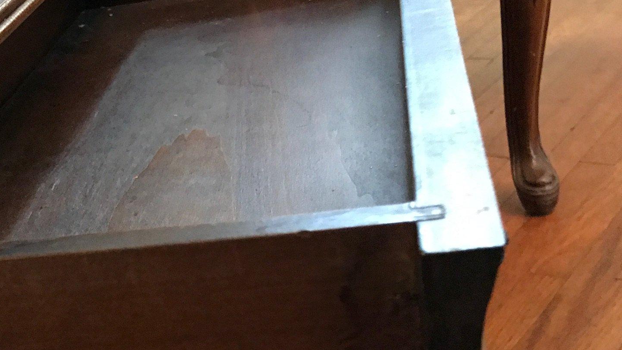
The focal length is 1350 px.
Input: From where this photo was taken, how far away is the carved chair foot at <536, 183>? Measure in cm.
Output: Approx. 135.3 cm
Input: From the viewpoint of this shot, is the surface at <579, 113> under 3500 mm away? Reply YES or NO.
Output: YES
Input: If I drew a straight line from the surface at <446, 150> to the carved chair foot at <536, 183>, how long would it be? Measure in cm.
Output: Approx. 79.4 cm
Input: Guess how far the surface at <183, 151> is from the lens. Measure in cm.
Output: Approx. 80.6 cm
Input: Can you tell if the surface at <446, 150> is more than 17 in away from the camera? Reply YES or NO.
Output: YES
